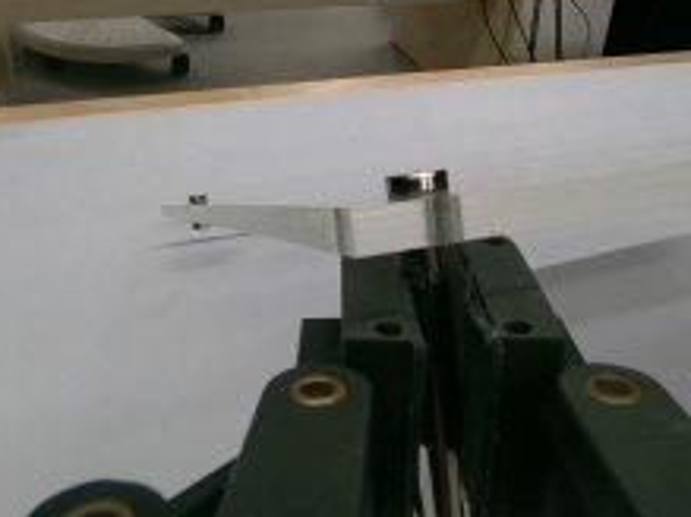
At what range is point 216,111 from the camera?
0.409 meters

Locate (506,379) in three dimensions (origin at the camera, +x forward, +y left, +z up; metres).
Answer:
(0.077, -0.018, -0.014)

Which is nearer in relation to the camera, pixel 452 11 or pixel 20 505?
pixel 20 505

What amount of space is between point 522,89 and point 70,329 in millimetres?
344

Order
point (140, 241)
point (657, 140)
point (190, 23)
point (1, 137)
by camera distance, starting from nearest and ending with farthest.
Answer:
point (140, 241) → point (1, 137) → point (657, 140) → point (190, 23)

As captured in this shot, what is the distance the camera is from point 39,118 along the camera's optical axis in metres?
0.417

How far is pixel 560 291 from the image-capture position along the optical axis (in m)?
0.301

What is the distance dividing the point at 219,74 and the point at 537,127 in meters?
1.506

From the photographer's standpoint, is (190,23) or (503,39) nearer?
(503,39)

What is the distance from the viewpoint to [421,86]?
46.4 centimetres

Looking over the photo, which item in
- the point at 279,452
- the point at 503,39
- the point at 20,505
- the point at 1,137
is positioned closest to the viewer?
the point at 279,452

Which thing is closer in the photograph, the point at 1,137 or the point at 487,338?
the point at 487,338

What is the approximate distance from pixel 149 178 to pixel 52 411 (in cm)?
15.0

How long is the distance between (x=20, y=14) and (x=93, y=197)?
1.097 m

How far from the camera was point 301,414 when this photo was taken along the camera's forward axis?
0.225ft

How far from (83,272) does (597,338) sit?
21.4cm

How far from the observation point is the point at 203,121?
399 millimetres

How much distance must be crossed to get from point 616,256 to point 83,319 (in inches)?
9.44

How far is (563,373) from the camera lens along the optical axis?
7.4 centimetres

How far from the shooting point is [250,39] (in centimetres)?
203.6

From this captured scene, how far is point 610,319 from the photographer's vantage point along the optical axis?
0.290 meters

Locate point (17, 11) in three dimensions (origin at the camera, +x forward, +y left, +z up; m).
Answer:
(1.229, 0.595, 0.449)

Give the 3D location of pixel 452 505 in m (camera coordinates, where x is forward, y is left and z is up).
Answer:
(0.092, -0.014, -0.033)
